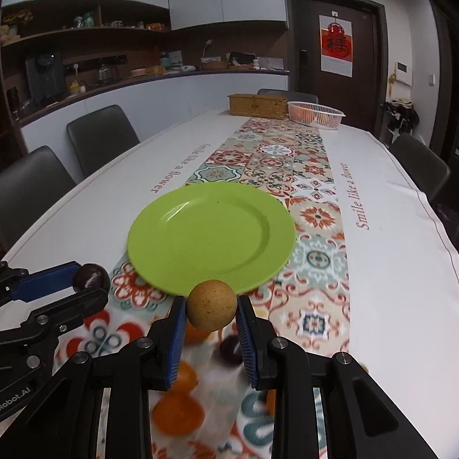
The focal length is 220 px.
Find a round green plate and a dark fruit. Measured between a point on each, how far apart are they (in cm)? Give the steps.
Round green plate: at (230, 233), depth ≈ 28.9 cm
Dark fruit: at (89, 276), depth ≈ 12.9 cm
Offset across the image ≈ 11.3 cm
Depth offset = 28.9 − 12.9 = 16.0 cm
Straight-line distance = √(offset across the image² + depth offset²) = √(11.3² + 16.0²) = 19.6 cm
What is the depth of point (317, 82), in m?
1.530
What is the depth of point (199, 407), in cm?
12.6
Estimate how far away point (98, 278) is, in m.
0.130
